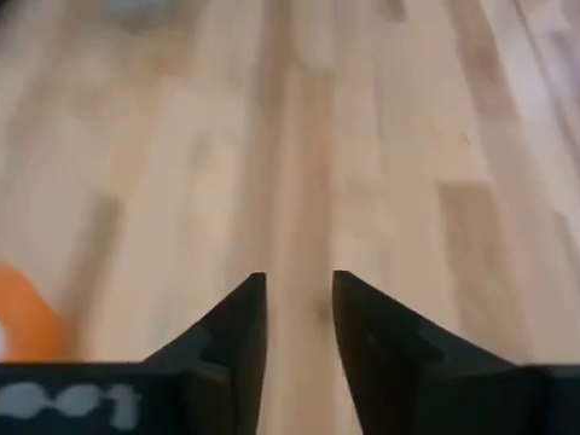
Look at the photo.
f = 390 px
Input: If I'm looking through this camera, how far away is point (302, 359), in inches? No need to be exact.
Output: Roughly 11 inches.
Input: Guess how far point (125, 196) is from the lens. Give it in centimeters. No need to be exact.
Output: Roughly 35 centimeters.
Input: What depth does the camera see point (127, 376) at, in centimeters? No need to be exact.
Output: Roughly 3 centimeters.
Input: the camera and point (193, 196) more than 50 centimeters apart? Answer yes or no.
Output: No.
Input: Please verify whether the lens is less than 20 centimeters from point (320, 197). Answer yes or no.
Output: No.
